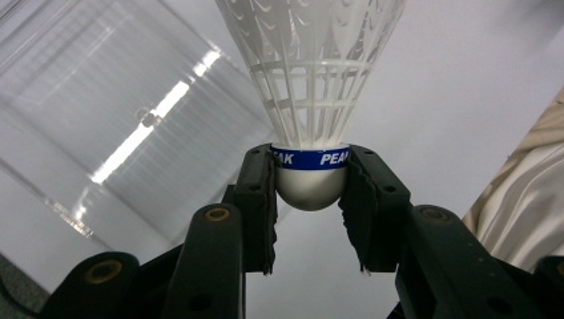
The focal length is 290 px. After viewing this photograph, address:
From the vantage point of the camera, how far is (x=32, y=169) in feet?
0.861

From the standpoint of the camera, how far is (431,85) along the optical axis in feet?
1.022

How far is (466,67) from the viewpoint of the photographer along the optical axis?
31.7cm

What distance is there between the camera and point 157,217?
0.895ft

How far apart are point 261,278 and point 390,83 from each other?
241 millimetres

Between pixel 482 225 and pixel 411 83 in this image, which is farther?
pixel 482 225

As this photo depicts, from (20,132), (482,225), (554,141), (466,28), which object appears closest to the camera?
(20,132)

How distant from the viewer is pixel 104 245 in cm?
26.7

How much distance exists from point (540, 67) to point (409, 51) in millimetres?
159

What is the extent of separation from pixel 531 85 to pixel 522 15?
0.081m

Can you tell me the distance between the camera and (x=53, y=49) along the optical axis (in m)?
0.267

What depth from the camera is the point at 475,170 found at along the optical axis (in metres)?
0.313

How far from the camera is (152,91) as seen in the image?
276 mm

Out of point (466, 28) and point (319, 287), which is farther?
point (466, 28)

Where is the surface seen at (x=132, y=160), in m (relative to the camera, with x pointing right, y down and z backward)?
(-0.142, 0.000, -0.272)

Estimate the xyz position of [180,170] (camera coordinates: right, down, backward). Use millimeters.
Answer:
(-98, 11, -277)

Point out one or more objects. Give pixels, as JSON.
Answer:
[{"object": "shuttlecock", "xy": [313, 100]}]

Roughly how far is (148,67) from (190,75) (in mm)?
41
